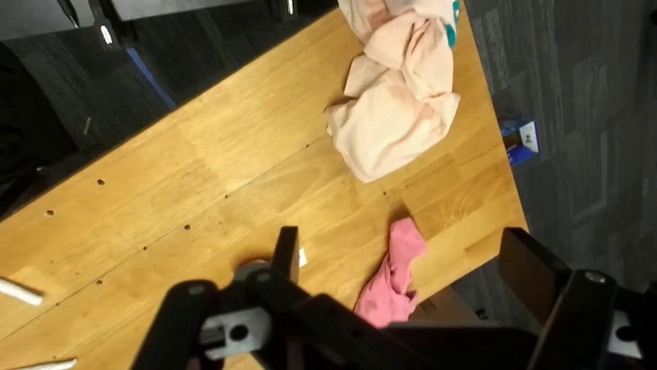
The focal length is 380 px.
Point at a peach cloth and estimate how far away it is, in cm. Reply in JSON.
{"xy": [395, 118], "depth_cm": 52.2}
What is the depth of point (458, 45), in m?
0.560
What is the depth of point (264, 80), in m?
0.506
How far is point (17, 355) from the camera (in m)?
0.598
